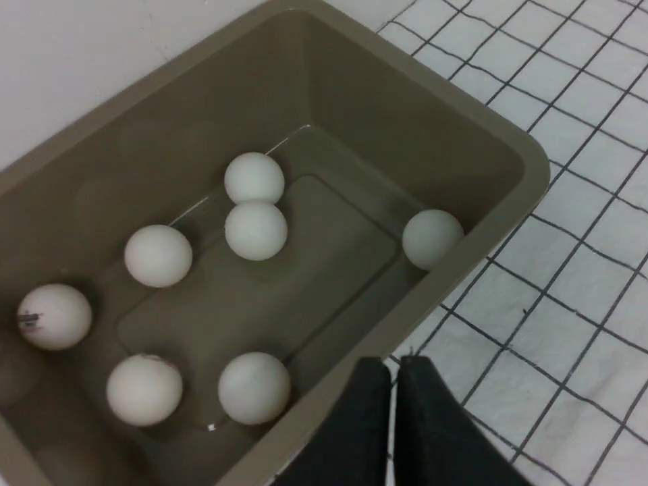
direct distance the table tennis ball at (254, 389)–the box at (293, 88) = 9 in.
